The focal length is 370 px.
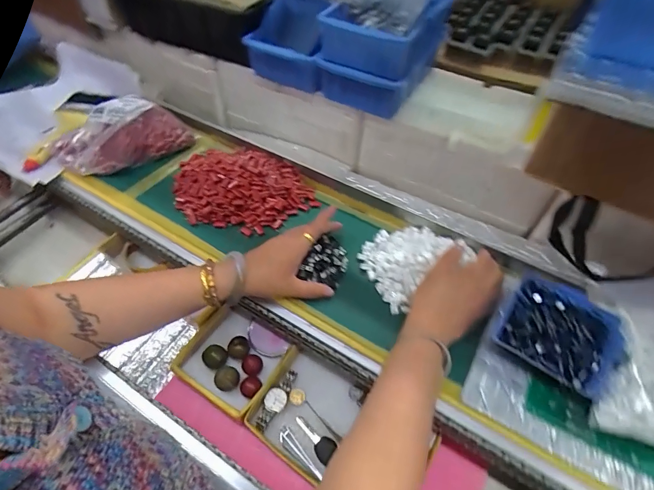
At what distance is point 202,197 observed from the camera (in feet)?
1.675

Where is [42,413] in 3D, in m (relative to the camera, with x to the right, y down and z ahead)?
(-0.182, 0.108, 0.237)

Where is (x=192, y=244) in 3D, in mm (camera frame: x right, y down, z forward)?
(-178, 0, 492)

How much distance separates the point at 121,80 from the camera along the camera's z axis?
0.671 metres

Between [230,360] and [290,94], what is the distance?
1.405 ft

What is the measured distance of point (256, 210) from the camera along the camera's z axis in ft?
1.688

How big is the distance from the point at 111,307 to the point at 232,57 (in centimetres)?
46.3

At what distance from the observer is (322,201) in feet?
1.815

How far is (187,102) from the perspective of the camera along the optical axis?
2.552 feet

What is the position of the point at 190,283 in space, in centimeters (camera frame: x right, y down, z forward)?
(-15.2, 4.3, 41.1)

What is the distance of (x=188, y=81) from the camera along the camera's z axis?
72.2cm

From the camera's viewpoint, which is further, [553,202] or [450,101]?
[450,101]

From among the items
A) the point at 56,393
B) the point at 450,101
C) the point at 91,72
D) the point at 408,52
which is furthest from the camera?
the point at 91,72

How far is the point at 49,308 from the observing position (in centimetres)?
37.0

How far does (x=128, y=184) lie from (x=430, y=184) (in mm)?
468

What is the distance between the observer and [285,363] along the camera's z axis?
476mm

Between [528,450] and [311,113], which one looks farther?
[311,113]

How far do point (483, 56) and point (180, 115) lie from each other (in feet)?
1.784

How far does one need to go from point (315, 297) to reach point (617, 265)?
391mm

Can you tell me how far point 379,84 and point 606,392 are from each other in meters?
0.442

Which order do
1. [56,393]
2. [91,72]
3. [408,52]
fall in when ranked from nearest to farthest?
[56,393], [408,52], [91,72]

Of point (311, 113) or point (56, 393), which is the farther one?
point (311, 113)

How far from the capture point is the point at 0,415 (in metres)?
0.221
